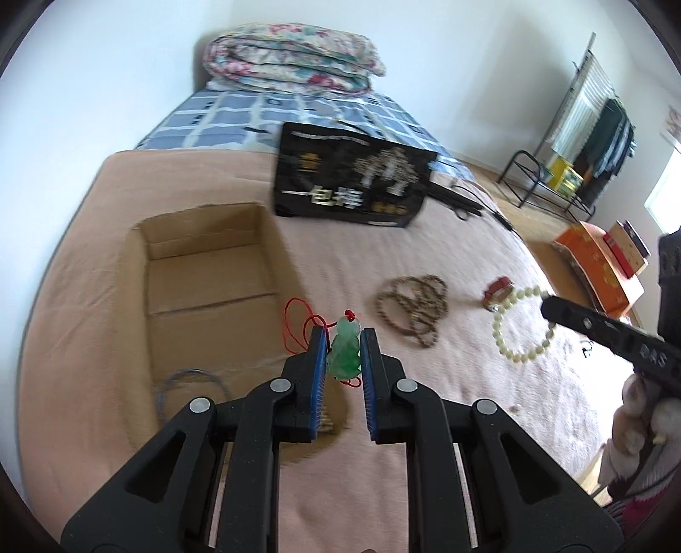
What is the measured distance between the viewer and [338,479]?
0.601 feet

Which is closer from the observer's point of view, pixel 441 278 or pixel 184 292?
pixel 184 292

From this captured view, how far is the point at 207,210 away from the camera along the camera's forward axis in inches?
10.51

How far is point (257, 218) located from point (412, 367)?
253 mm

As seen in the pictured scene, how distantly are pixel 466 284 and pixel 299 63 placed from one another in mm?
1008

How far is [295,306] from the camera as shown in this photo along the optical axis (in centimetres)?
25.0

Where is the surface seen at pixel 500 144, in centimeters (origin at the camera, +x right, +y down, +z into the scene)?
(135.9, -105.5, 177.2)

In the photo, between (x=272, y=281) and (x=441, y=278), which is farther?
(x=441, y=278)

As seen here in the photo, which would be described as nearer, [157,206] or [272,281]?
[272,281]

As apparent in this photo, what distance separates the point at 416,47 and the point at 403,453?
1825 mm

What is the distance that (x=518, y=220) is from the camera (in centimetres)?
145.6

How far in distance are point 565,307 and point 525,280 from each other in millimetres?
396

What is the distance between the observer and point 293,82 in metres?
0.87

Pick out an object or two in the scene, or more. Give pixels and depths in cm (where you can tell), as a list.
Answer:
- green jade pendant (346,353): 11.7 cm
- open cardboard box (204,272): 27.9 cm
- folded quilt (294,60): 78.8 cm
- pale bead bracelet (517,336)

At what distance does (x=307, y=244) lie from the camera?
0.36 m

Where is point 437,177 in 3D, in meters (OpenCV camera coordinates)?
(0.246, -0.233, 0.618)

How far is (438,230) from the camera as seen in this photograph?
1.547ft

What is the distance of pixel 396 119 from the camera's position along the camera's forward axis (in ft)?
3.30
